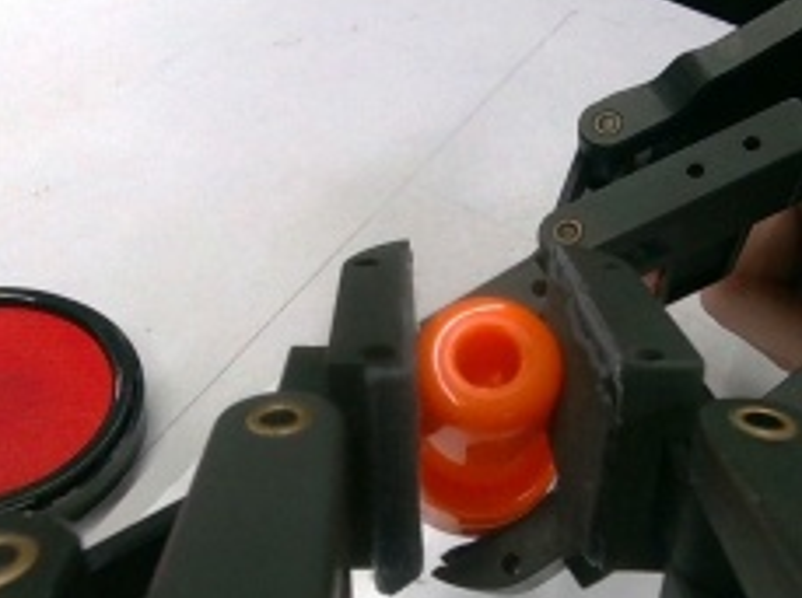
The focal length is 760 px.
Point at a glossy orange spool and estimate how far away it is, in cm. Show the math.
Location: (485, 344)
Endpoints: (488, 298), (494, 525)
Size in pixels = sqrt((494 - 488)**2 + (525 - 298)**2) = 227 px
Actual size ~ 3.1 cm
Depth = focal length * actual size / size in pixels = 760 * 3.1 / 227 = 10.4 cm
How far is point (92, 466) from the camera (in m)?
0.17
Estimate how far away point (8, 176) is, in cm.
23.4
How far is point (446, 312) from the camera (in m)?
0.10
